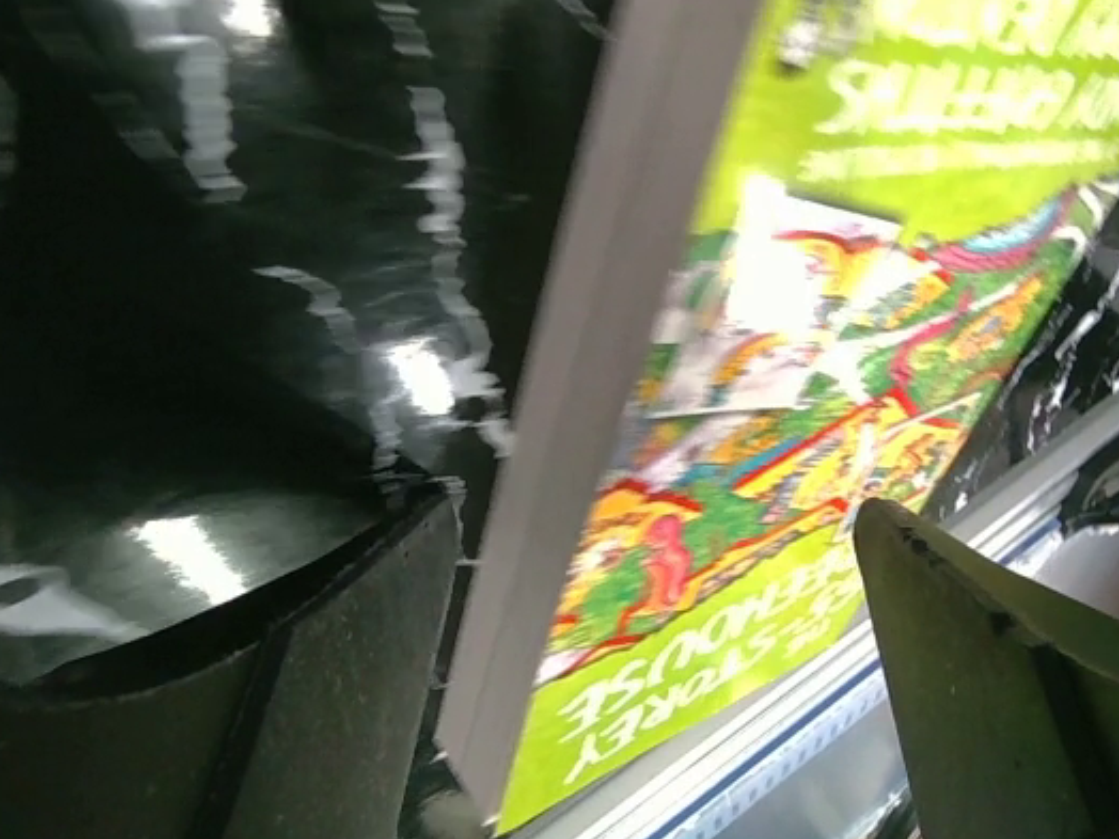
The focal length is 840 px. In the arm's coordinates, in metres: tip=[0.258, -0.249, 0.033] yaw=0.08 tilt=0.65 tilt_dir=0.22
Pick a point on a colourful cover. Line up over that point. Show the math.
Colourful cover: pixel (959, 71)
Going straight down, the gripper lands at: (658, 510)
Offset right in the image ≈ 0.054 m
Offset up in the image ≈ 0.068 m
Image right, in the arm's axes = (cos(yaw), sin(yaw)) = (cos(0.08), sin(0.08)) = (0.997, 0.080)
Image up, in the arm's axes = (-sin(yaw), cos(yaw)) = (-0.080, 0.997)
Move = offset right × image right + offset up × image up = 0.054 × (0.997, 0.080) + 0.068 × (-0.080, 0.997) = (0.048, 0.072) m
Goal = tip + move = (0.258, -0.249) + (0.048, 0.072) = (0.306, -0.177) m
Distance to move = √(0.048² + 0.072²) = 0.087 m
Already lined up (within 0.02 m)? 0.087 ≥ 0.02, so no
